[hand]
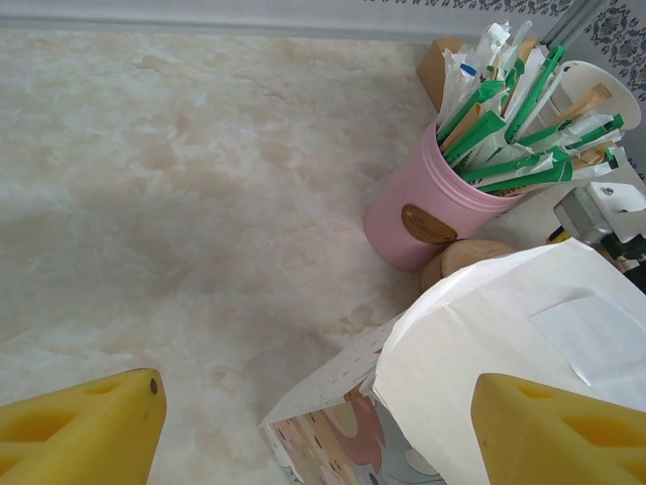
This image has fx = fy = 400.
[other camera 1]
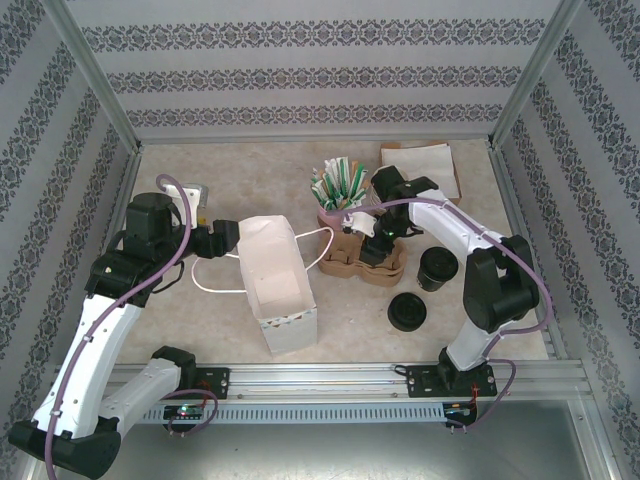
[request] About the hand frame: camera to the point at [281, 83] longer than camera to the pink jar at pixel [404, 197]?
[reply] Yes.
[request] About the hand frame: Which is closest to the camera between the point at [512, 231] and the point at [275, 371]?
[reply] The point at [275, 371] is closer to the camera.
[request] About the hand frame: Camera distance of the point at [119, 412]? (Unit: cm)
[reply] The point at [119, 412] sits about 7.5cm away.
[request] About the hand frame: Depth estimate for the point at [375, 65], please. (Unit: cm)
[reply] I'd say 60.6cm.
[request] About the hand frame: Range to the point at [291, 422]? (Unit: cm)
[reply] Maybe 21.2cm.
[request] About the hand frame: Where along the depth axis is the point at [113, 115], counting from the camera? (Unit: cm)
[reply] Estimated at 44.0cm.
